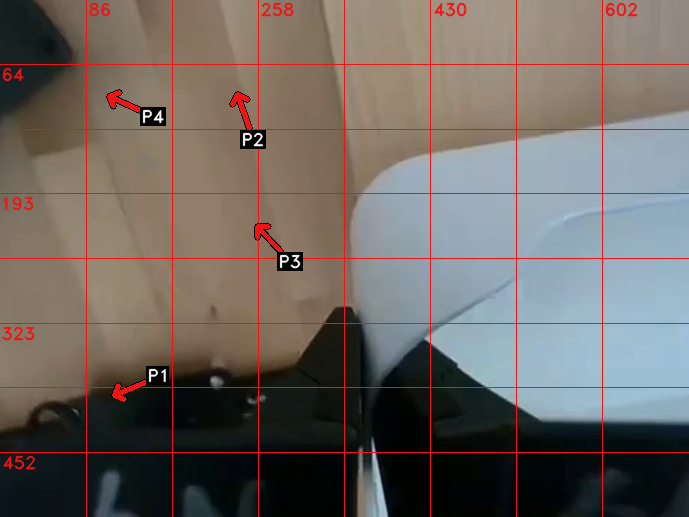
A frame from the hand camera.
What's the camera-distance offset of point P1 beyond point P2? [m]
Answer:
0.05
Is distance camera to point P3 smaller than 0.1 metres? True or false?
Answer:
False.
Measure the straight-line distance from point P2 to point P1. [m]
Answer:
0.23
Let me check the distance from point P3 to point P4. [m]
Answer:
0.12
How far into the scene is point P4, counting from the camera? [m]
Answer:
0.27
